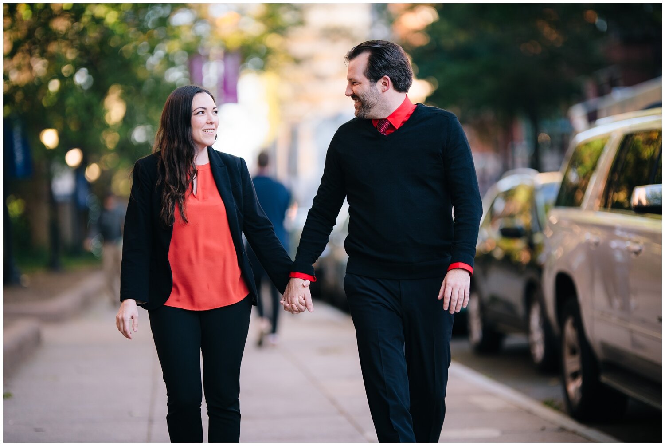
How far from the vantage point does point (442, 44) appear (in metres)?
26.0

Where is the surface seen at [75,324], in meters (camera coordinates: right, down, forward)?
(-3.38, 1.33, 12.88)

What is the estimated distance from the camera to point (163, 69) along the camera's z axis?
2128 cm

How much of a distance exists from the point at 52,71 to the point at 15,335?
703 centimetres

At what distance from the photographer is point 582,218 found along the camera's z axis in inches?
265

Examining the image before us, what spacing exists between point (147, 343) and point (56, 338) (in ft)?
3.57

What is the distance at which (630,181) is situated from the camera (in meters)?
6.21

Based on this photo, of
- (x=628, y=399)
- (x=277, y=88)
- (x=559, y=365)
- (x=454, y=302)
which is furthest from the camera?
(x=277, y=88)

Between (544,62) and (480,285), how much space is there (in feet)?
47.6

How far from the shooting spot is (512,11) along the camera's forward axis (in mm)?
19000

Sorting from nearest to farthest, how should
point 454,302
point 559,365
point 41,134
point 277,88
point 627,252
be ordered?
1. point 454,302
2. point 627,252
3. point 559,365
4. point 41,134
5. point 277,88

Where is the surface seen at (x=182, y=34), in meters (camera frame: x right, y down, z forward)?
(-3.10, -3.88, 20.27)

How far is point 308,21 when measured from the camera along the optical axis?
31.2 metres

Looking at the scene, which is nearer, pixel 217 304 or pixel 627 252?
pixel 217 304

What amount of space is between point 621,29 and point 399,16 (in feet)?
34.5

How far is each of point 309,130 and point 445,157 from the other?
62.4 metres

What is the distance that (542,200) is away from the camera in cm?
948

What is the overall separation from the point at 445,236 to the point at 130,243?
1.34 meters

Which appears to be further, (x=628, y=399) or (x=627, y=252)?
(x=628, y=399)

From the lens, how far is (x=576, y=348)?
264 inches

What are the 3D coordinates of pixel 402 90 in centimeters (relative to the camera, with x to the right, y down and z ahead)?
(30, -57, 423)

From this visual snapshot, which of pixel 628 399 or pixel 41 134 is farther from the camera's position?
pixel 41 134

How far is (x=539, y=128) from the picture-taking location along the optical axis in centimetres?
2756
